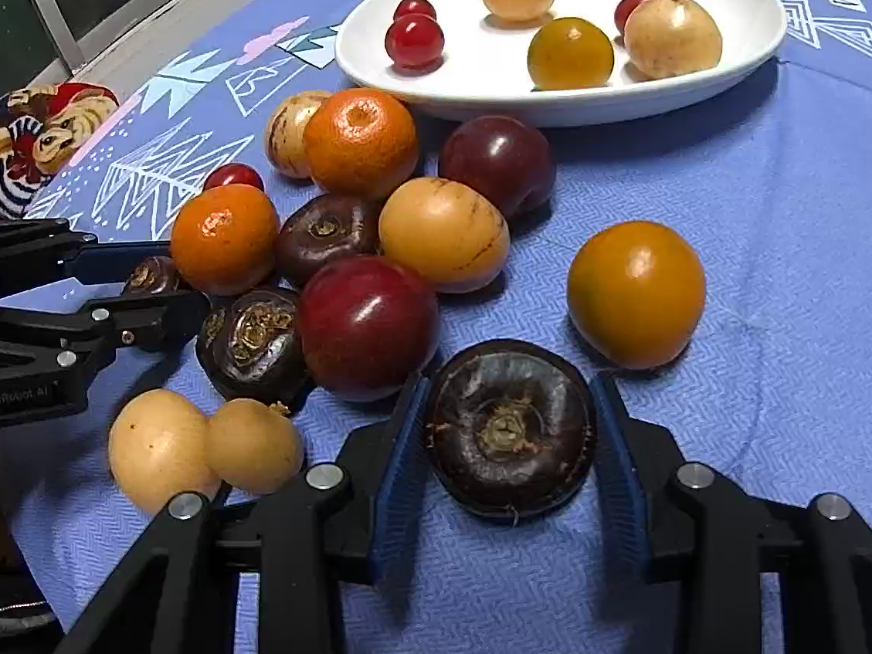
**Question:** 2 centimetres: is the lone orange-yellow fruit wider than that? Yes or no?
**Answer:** yes

